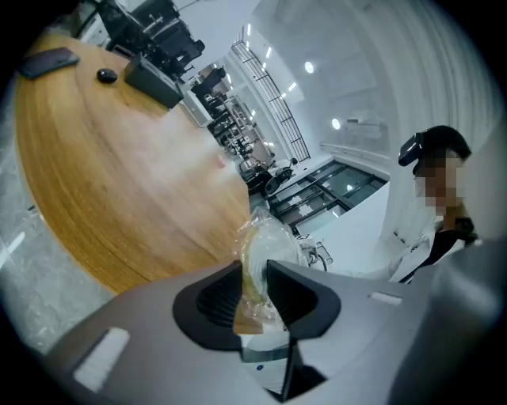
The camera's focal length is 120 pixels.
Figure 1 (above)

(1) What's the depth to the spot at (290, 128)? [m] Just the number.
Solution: 5.06
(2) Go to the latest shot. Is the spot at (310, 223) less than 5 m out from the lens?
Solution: Yep.
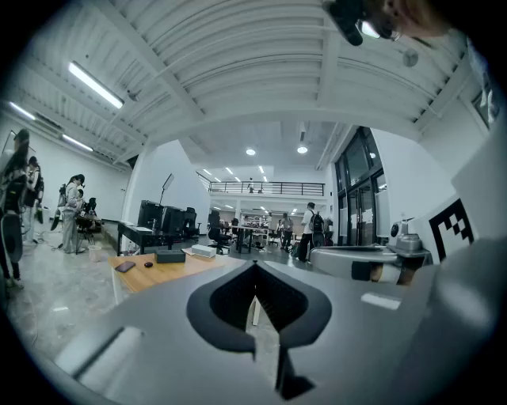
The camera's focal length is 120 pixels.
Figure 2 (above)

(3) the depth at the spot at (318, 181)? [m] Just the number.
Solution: 5.92
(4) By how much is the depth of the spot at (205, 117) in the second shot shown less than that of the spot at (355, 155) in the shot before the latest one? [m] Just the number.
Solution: 2.18
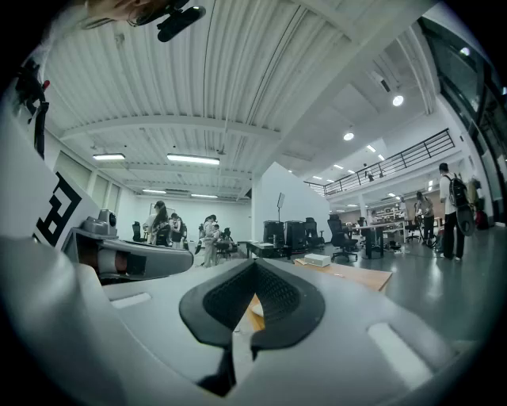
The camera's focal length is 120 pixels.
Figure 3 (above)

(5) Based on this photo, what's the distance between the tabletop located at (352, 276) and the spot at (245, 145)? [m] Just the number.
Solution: 2.58
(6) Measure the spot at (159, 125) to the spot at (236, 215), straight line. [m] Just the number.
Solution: 4.23
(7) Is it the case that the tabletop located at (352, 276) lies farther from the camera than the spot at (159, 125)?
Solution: Nope.
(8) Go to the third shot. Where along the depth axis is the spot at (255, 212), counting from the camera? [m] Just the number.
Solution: 3.16
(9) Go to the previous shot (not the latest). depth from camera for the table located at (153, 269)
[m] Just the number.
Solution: 0.59
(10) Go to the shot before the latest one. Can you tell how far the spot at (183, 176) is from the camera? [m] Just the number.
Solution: 3.62
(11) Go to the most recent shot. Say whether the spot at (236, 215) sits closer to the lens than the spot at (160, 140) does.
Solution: Nope.
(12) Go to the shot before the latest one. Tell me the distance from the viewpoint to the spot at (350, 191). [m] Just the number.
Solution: 3.75
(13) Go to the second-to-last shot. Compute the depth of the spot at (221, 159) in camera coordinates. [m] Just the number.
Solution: 6.38
